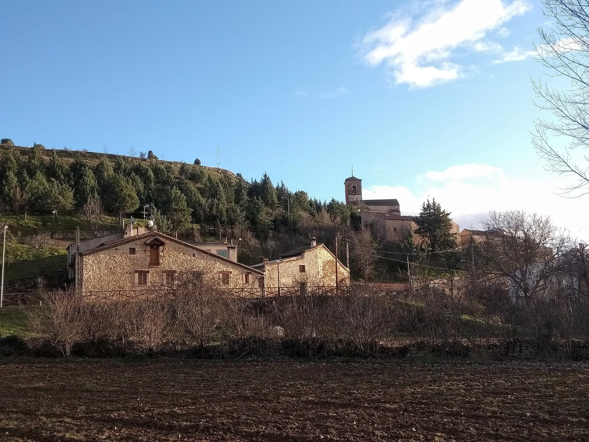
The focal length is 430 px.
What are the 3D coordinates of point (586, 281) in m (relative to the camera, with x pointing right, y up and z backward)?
(12.15, -2.53, -17.77)

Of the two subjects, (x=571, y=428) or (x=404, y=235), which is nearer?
(x=571, y=428)

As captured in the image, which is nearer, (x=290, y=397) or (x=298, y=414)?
(x=298, y=414)

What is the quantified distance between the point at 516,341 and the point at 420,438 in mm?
11051

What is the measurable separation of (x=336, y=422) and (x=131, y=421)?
3629 millimetres

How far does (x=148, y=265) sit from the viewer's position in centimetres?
2986

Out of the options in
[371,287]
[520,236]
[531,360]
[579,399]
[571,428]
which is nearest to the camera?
[571,428]

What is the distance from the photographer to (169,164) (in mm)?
76625

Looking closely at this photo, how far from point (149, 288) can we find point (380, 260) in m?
30.0

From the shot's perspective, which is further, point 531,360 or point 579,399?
point 531,360

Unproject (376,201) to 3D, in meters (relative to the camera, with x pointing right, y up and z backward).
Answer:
(15.14, 3.63, -78.69)

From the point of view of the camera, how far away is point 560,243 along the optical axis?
24578mm

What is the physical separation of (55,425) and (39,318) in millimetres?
11831

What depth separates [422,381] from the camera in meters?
10.9

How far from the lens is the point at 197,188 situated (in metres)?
68.2

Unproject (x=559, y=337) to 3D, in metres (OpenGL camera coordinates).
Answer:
(9.26, -4.05, -14.91)

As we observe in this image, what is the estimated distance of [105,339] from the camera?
16844 millimetres

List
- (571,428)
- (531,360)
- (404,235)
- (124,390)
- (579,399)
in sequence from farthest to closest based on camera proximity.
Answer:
(404,235)
(531,360)
(124,390)
(579,399)
(571,428)

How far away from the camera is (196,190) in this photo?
201ft

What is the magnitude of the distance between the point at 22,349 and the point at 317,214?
48.2 meters

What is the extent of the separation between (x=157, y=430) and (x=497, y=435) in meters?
5.39

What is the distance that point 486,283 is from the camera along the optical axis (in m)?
24.1

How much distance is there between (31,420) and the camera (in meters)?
7.76
